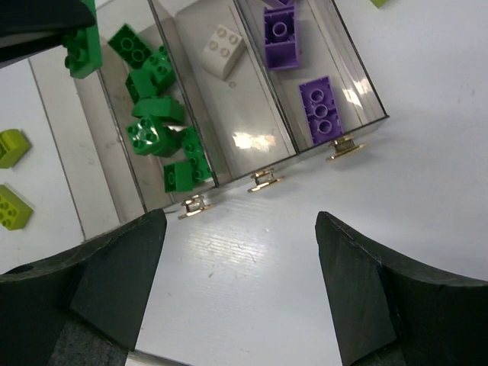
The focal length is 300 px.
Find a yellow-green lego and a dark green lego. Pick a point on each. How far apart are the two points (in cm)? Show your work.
Yellow-green lego: pixel (14, 145), depth ≈ 38.8 cm
Dark green lego: pixel (134, 51), depth ≈ 34.3 cm
Gap in the image plane ≈ 20.4 cm
Depth gap = 38.8 − 34.3 = 4.5 cm
Straight-line distance = √(gap in the image plane² + depth gap²) = √(20.4² + 4.5²) = 20.9 cm
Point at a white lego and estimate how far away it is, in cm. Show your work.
Position in the image: (224, 49)
Opposite edges: (209, 72), (234, 32)
Apparent size = √((234 − 209)² + (72 − 32)²) = 47 px
True size ≈ 4.9 cm
Distance = focal length × true size ÷ apparent size = 300 × 4.9 ÷ 47 = 31.3 cm
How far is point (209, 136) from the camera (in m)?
0.31
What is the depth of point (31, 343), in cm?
6.4
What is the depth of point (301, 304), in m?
0.32
